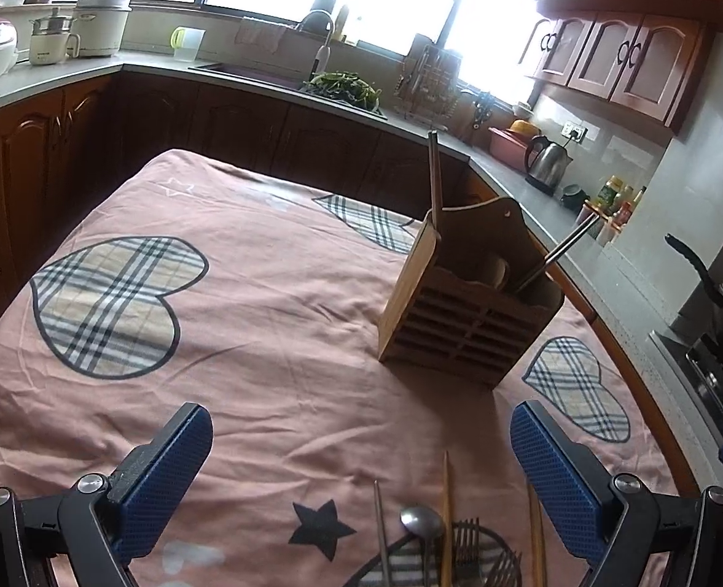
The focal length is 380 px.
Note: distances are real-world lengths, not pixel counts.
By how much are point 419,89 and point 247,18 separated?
2.972 feet

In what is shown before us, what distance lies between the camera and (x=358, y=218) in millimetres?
626

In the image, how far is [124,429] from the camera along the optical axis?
0.211 metres

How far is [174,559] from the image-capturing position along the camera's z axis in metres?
0.161

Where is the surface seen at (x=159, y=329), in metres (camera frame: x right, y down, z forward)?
(-0.173, 0.031, 0.291)

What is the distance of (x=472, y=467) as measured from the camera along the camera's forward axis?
11.67 inches

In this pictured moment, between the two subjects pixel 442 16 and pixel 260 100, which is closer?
pixel 260 100

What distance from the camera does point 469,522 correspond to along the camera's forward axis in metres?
0.248

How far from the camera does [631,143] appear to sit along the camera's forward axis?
1160 millimetres

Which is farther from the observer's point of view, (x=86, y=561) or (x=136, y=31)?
(x=136, y=31)

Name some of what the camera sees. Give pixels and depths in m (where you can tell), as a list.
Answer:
- wooden slatted utensil holder [472, 307]: 0.333 m
- kettle [548, 160]: 1.404 m
- metal spoon [422, 522]: 0.239 m
- metal chopstick [385, 559]: 0.207 m
- stove [710, 380]
- table [254, 276]: 0.401 m

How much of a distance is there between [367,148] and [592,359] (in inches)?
43.55

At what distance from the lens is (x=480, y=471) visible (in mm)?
295

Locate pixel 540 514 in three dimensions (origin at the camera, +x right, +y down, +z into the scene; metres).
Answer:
(0.160, 0.197, 0.269)

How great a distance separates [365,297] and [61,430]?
342 millimetres

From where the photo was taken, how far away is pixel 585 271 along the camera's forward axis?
0.740 meters

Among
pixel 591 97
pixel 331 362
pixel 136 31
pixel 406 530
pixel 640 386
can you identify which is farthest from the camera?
pixel 136 31

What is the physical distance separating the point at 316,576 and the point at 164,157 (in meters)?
0.625
